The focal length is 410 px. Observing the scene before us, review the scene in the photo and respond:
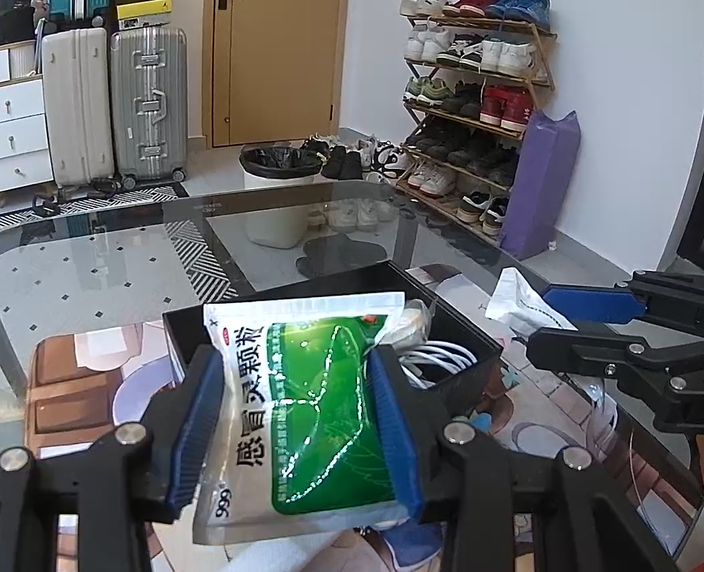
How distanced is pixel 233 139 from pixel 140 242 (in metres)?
2.10

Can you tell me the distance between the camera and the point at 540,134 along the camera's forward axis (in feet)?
4.18

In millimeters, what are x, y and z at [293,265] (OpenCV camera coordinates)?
(-66, -23, 456)

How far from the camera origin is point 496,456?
0.08 metres

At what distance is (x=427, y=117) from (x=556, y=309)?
1.94 meters

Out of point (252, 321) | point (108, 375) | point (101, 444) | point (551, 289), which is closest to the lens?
point (101, 444)

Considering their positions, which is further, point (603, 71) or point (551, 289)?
point (603, 71)

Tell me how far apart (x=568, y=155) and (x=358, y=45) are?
5.218 ft

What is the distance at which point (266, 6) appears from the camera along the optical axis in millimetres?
1942

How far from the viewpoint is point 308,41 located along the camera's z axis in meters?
2.23

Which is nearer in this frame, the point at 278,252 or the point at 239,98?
the point at 278,252

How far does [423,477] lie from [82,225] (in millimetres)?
554

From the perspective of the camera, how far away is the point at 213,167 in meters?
1.98

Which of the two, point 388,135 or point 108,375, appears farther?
point 388,135

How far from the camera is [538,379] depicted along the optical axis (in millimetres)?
331

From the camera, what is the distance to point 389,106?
7.407 feet

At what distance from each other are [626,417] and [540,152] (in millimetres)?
1247

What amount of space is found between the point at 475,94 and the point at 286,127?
1351 millimetres

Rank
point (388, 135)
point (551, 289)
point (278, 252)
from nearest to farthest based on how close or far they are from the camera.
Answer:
1. point (551, 289)
2. point (278, 252)
3. point (388, 135)

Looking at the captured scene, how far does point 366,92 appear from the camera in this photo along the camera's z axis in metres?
2.38

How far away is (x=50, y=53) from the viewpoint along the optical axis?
3.643ft

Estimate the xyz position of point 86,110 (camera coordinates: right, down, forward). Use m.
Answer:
(-1.109, -0.732, 1.338)

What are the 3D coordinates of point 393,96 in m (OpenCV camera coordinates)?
(0.270, -1.096, 2.205)
